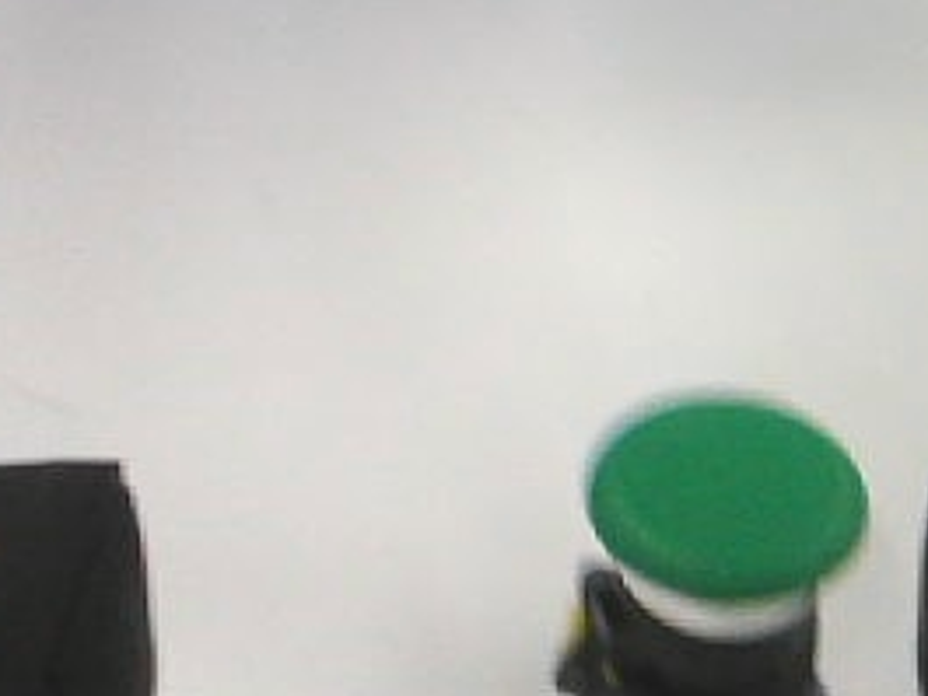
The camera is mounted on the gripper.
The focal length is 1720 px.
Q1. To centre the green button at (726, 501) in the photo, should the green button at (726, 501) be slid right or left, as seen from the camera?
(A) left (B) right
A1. A

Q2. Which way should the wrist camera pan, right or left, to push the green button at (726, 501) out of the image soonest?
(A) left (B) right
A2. A

